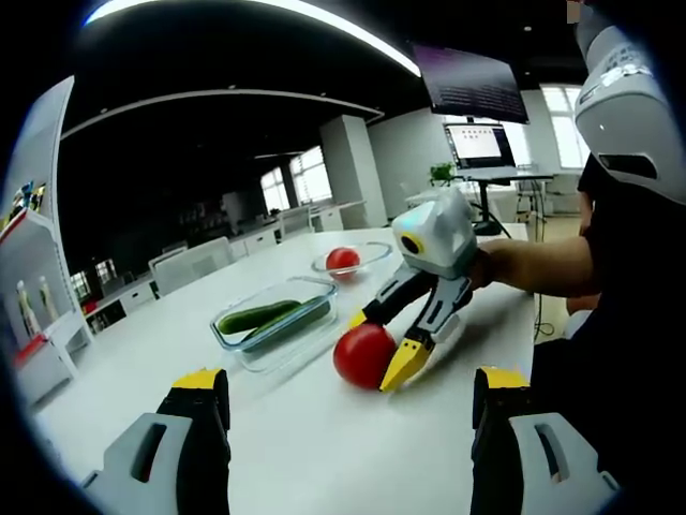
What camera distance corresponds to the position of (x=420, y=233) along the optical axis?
0.650ft

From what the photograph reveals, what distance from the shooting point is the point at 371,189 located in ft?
14.663

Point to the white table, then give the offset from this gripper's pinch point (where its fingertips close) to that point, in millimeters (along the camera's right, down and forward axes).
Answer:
[300, 452], offset (-41, 117, 19)

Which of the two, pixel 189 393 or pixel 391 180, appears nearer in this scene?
pixel 189 393

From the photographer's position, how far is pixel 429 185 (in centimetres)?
441.7

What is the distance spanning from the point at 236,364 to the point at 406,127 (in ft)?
16.924

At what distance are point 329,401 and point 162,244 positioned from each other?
3.836 m

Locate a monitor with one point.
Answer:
(480, 143)

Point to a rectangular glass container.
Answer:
(249, 346)

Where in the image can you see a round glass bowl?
(370, 253)

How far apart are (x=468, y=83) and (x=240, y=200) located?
410.2cm

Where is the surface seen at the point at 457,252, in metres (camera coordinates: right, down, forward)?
(0.101, -0.008, 0.198)

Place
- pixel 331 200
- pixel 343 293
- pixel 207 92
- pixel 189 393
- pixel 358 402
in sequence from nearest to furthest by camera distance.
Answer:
1. pixel 189 393
2. pixel 358 402
3. pixel 343 293
4. pixel 207 92
5. pixel 331 200

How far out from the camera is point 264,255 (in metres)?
1.053

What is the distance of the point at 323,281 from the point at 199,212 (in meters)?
3.857

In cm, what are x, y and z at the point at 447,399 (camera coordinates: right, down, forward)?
(9.0, 12.8, 16.8)

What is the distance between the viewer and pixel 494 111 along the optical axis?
66.0 cm

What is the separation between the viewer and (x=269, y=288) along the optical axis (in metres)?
0.396

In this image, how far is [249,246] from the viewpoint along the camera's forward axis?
95.54 inches

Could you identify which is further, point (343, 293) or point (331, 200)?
point (331, 200)

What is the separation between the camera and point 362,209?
14.208 ft
